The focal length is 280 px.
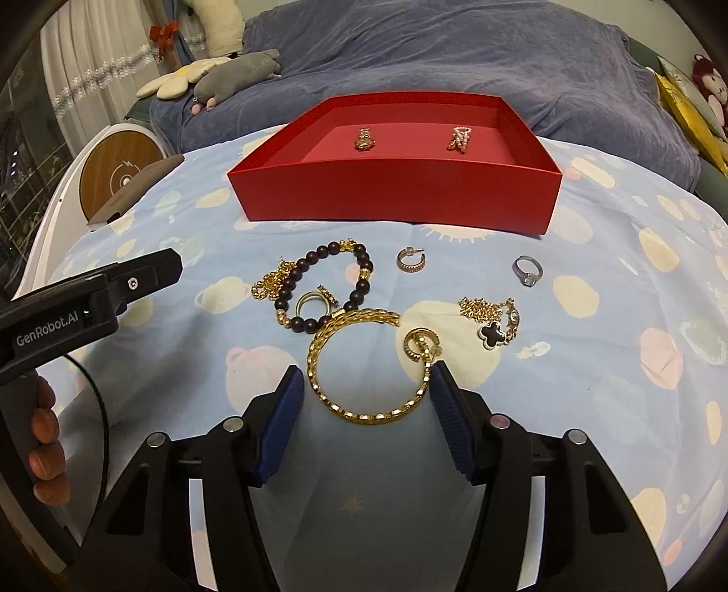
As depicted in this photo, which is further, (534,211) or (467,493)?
(534,211)

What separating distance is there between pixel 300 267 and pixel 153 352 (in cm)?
12.1

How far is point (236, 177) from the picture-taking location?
18.9cm

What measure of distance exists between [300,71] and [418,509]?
141.5 centimetres

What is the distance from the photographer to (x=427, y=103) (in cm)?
30.2

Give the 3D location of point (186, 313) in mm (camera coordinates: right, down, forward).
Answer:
(-124, 13, 167)

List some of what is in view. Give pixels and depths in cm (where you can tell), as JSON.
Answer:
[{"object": "silver ring", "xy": [527, 271]}, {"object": "gold chain bracelet", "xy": [364, 409]}, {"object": "red tray", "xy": [395, 194], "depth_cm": 17.5}, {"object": "dark bead bracelet", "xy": [328, 283]}, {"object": "black clover chain", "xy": [494, 327]}, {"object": "gold watch", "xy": [364, 139], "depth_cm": 29.5}]

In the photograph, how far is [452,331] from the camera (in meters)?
0.14

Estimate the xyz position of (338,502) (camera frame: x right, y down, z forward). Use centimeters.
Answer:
(-1.1, 8.4, 9.1)

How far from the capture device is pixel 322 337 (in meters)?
0.14

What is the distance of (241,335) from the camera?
15.0 centimetres

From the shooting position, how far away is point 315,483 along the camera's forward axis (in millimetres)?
97

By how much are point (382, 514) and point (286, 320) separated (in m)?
0.11

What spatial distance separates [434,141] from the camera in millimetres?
282

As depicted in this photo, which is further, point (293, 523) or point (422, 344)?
point (422, 344)

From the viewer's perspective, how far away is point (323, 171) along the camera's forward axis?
171 mm
